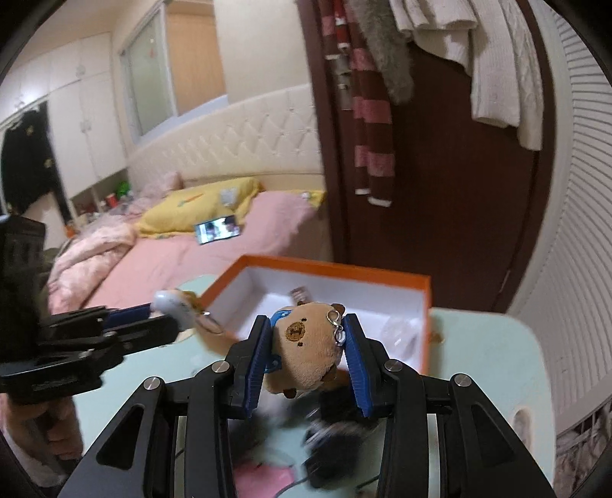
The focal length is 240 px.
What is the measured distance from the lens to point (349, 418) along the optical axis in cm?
15.0

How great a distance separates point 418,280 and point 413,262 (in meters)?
0.673

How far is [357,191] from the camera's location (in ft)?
2.317

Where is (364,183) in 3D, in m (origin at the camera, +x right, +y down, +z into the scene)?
(0.179, -0.237, 0.677)

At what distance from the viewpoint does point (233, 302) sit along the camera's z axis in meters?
0.306

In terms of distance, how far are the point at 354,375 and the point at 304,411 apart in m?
0.129

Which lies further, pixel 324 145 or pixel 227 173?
pixel 227 173

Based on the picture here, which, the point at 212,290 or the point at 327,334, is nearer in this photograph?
the point at 327,334

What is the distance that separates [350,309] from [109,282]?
87.5 centimetres

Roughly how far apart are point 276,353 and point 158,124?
1.722 meters

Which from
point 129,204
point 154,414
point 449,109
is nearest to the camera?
point 154,414

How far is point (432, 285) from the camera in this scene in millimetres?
852

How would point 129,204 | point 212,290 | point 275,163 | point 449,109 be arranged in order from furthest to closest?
point 129,204 > point 275,163 > point 449,109 > point 212,290

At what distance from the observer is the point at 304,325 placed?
0.372ft

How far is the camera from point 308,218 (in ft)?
2.673

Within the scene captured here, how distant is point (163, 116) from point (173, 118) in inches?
6.83

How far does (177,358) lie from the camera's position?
25.5cm

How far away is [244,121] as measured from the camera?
0.837 meters

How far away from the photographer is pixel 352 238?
0.930 metres

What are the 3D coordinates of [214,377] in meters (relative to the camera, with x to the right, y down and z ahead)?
(-0.031, 0.040, 0.070)

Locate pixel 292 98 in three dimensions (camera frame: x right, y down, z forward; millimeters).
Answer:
(-47, -579, 692)

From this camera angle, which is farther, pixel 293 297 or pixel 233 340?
pixel 293 297

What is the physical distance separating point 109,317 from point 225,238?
0.638 meters
